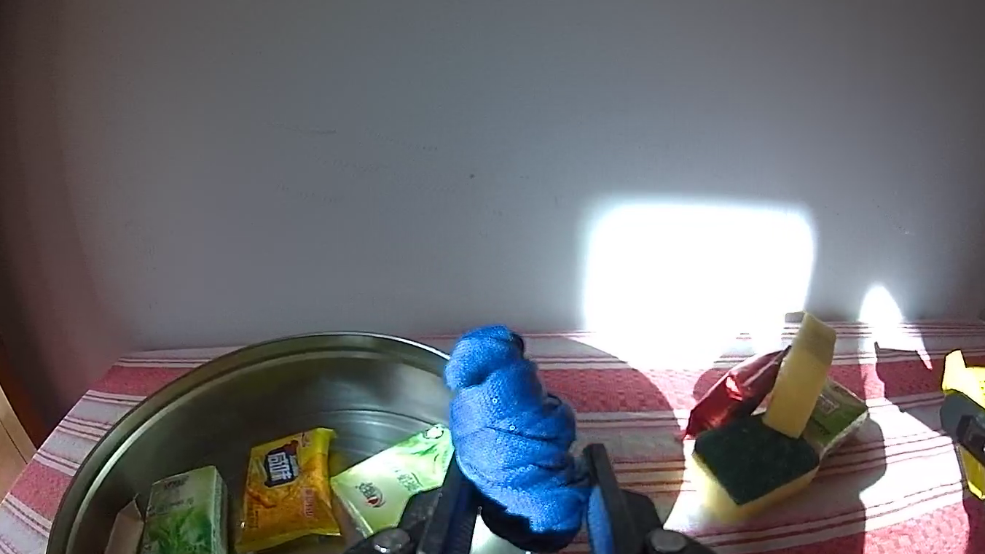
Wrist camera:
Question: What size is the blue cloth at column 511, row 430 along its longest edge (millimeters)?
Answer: 57

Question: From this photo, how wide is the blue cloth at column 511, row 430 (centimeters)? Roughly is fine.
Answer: 3

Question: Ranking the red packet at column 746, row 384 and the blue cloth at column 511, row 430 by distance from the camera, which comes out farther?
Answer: red packet

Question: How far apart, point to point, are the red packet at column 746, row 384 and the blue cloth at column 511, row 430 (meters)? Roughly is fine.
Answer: 0.18

